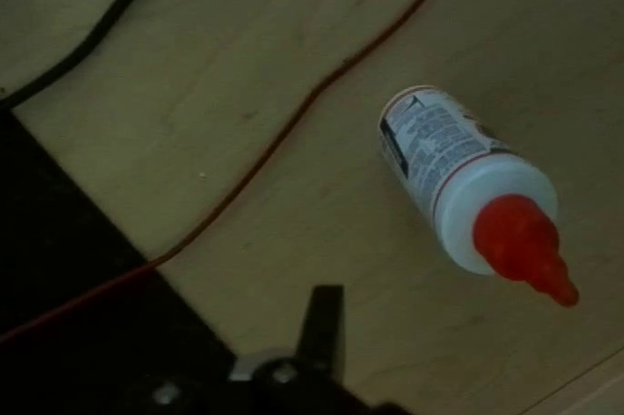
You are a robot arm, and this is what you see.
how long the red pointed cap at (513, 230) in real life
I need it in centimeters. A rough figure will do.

Maybe 4 cm.

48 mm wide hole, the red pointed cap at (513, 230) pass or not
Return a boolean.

True

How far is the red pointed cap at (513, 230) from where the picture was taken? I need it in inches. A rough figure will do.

8 in.

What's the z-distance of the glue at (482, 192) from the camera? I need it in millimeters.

I'd say 204 mm.

